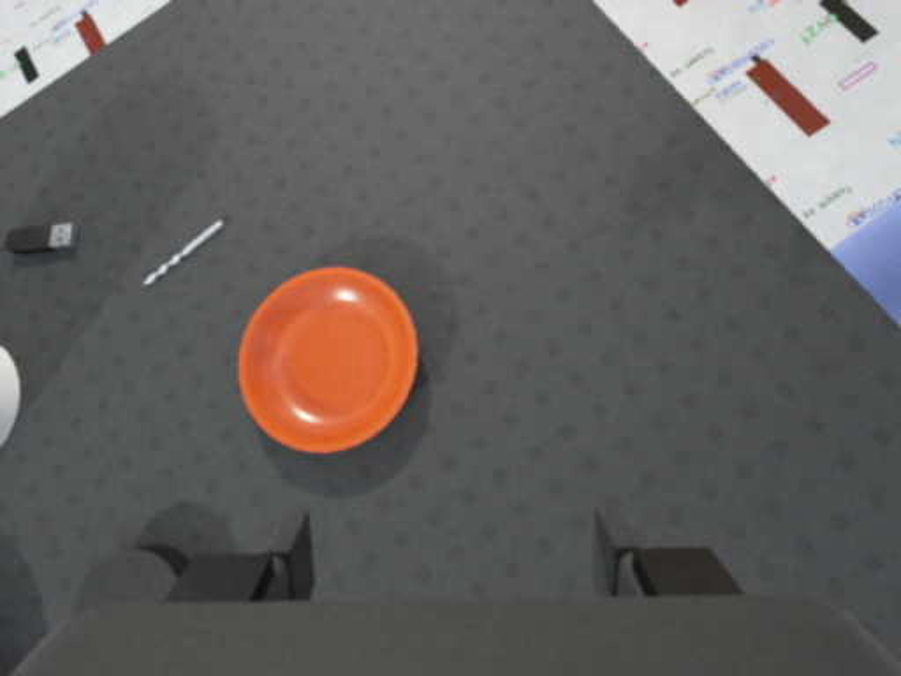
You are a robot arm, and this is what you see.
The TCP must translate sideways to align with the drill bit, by 13.7 centimeters to the left.
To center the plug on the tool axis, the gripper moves 22.2 centimeters to the left and 6.9 centimeters up.
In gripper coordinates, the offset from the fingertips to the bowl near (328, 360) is 5.8 centimeters to the left, 1.6 centimeters up and 11.8 centimeters forward.
